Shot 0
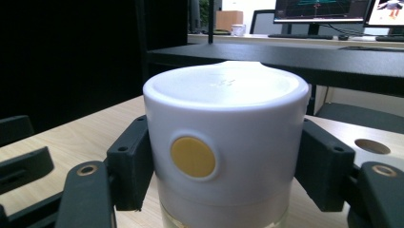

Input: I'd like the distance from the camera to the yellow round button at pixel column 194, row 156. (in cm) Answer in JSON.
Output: {"value_cm": 6.2}
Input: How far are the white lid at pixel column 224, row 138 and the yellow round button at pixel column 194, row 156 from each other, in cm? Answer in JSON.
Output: {"value_cm": 1.1}
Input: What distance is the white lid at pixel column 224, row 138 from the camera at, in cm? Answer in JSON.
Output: {"value_cm": 5.8}
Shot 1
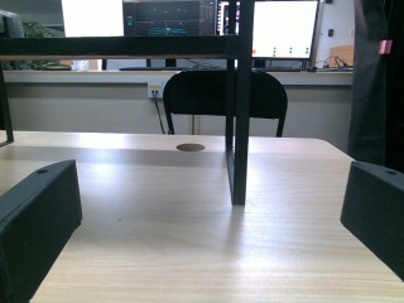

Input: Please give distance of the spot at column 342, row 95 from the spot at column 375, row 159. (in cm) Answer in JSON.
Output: {"value_cm": 41.1}
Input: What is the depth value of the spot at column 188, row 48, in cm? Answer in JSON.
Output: {"value_cm": 21.3}
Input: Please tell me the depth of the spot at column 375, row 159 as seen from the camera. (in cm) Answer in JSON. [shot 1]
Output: {"value_cm": 123.0}
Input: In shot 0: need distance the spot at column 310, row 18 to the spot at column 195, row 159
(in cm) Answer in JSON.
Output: {"value_cm": 188.3}
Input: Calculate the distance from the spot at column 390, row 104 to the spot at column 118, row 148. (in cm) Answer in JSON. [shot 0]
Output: {"value_cm": 150.0}
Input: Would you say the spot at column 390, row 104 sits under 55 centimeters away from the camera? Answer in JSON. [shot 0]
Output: {"value": false}
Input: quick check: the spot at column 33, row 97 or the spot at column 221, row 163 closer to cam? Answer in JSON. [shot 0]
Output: {"value": "spot at column 221, row 163"}
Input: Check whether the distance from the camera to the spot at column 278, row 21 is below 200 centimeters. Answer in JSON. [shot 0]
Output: {"value": true}
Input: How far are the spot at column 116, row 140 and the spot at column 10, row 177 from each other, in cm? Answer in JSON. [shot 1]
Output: {"value_cm": 20.1}
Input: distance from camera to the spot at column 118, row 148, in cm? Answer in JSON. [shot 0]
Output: {"value_cm": 7.3}
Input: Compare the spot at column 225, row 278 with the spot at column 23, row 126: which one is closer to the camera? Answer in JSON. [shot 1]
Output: {"value": "spot at column 225, row 278"}
